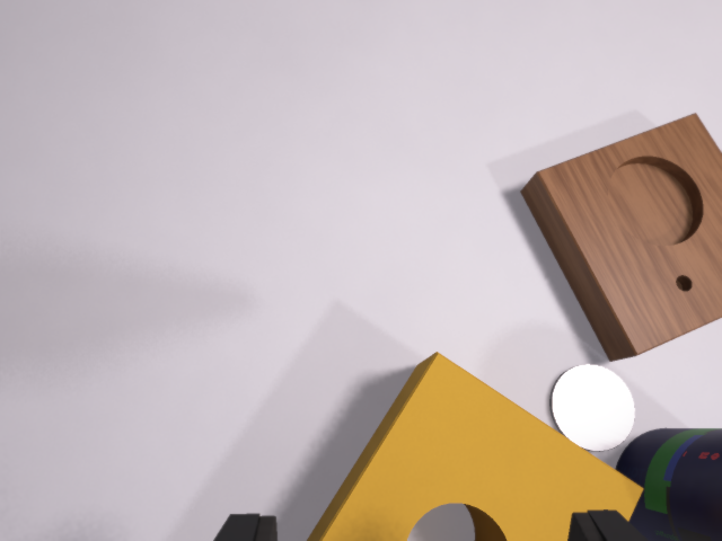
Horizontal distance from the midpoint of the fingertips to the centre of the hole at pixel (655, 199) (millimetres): 117
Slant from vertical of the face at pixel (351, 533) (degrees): 90
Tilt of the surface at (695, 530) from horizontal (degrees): 90
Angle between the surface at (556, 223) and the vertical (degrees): 1
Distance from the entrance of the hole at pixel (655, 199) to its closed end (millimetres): 5
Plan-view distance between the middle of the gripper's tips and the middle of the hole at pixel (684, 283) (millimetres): 105
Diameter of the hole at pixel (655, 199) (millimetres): 30
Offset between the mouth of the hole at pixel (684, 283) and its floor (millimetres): 5
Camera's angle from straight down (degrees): 16
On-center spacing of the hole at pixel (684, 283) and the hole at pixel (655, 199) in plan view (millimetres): 27
